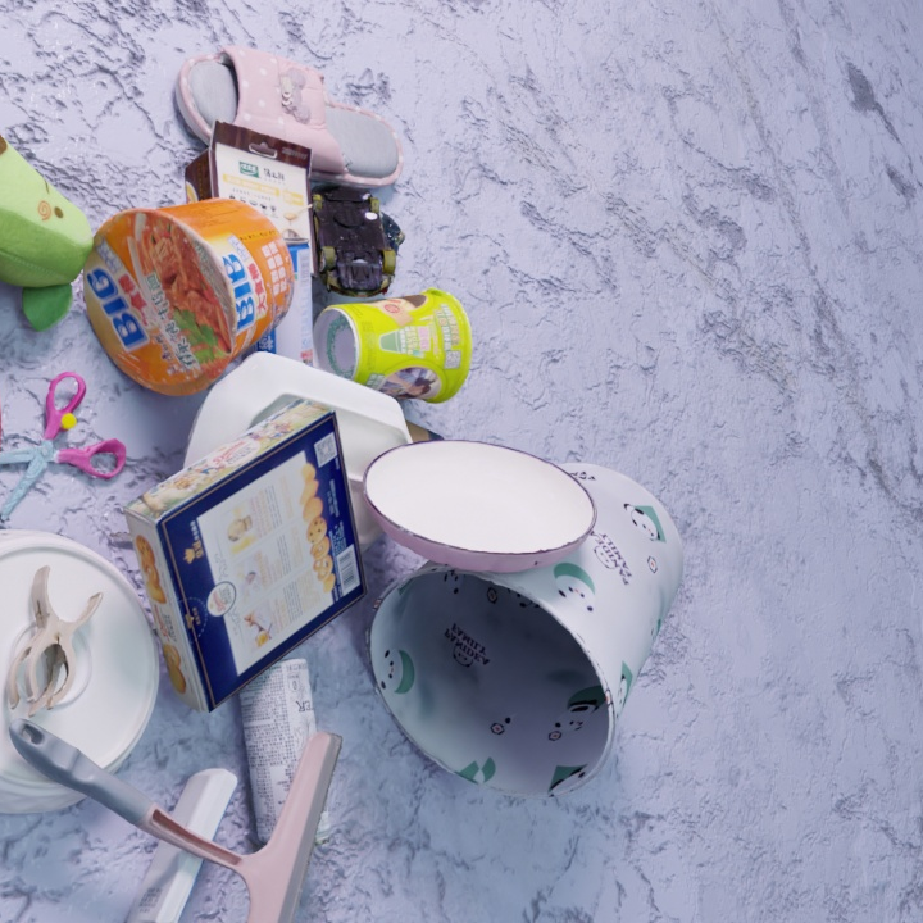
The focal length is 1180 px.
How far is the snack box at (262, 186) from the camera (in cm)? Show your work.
Edges: (184, 173), (314, 231)
Actual span parallel to the image plane: about 12.9 cm
Span in the image = sqrt((314 - 184)^2 + (231 - 173)^2) = 142 px
Depth = focal length * actual span / span in the image = 1180 * 12.9 / 142 = 107.2 cm
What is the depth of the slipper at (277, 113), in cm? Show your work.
Edges: (178, 79), (400, 151)
Actual span parallel to the image plane: about 22.5 cm
Span in the image = sqrt((400 - 178)^2 + (151 - 79)^2) = 233 px
Depth = focal length * actual span / span in the image = 1180 * 22.5 / 233 = 113.9 cm
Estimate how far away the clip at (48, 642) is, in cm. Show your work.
Edges: (50, 569), (7, 707)
Actual span parallel to the image plane: about 9.9 cm
Span in the image = sqrt((50 - 7)^2 + (707 - 569)^2) = 145 px
Depth = focal length * actual span / span in the image = 1180 * 9.9 / 145 = 80.6 cm
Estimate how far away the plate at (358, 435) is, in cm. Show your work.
Edges: (186, 446), (382, 532)
Actual span parallel to the image plane: about 17.9 cm
Span in the image = sqrt((382 - 186)^2 + (532 - 446)^2) = 214 px
Depth = focal length * actual span / span in the image = 1180 * 17.9 / 214 = 98.7 cm
